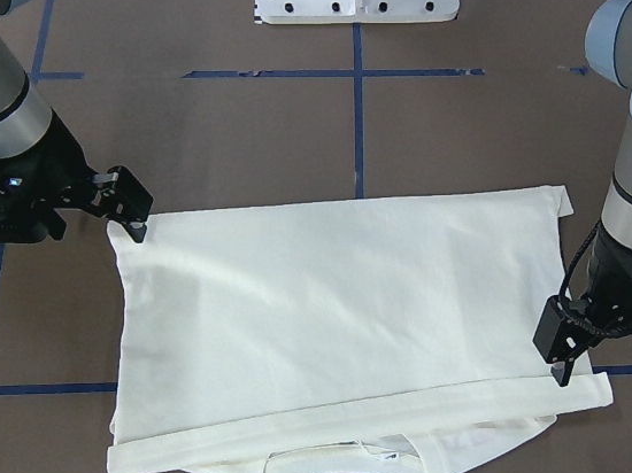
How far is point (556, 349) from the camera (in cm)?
68.4
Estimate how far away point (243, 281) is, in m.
0.85
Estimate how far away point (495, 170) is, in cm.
94.9
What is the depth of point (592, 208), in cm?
93.2
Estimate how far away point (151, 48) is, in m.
1.00
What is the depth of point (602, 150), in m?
0.97
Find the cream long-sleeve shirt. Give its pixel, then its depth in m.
(264, 349), 0.829 m
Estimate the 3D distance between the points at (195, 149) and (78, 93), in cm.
17.0
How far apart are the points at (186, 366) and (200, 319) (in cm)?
5.2
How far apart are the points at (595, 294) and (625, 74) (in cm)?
19.6
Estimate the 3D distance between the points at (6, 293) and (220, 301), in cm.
23.2
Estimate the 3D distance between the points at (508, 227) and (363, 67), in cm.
29.4
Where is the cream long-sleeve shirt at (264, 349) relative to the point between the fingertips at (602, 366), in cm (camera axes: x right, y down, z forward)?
-33.5, -0.9, 7.8
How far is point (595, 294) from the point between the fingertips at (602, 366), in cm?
11.9
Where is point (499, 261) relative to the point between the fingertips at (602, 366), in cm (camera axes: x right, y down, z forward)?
-8.5, -10.2, 12.8
